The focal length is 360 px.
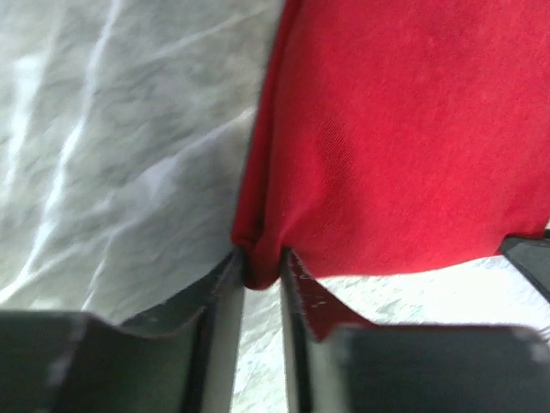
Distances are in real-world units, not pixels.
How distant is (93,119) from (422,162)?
5.34 inches

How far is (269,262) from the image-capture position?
139 millimetres

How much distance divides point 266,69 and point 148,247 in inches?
2.88

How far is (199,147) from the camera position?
0.390 feet

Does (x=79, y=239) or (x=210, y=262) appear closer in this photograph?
(x=79, y=239)

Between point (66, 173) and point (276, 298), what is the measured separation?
4.41 inches

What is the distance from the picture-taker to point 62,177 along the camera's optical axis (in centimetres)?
10.2

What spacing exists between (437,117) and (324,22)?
0.241 feet

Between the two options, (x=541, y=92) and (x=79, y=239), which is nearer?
(x=79, y=239)

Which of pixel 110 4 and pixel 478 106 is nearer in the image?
pixel 110 4

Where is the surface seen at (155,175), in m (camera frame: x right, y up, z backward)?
(-0.039, 0.010, -0.116)

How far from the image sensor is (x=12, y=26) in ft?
0.267

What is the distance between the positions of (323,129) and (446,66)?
6.3 cm

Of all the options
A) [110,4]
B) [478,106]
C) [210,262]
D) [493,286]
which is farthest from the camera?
[493,286]

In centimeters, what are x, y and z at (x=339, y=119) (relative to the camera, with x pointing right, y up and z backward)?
(2.3, 3.1, -13.0)

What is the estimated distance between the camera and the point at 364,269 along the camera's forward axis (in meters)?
0.179

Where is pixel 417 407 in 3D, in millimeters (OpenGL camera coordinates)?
(12, -16, -29)

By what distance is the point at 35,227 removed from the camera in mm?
104

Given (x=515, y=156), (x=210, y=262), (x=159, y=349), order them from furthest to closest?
1. (x=515, y=156)
2. (x=210, y=262)
3. (x=159, y=349)

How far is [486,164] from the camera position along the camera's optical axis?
0.194 meters

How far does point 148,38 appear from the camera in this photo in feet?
0.316

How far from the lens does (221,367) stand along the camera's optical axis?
0.083m
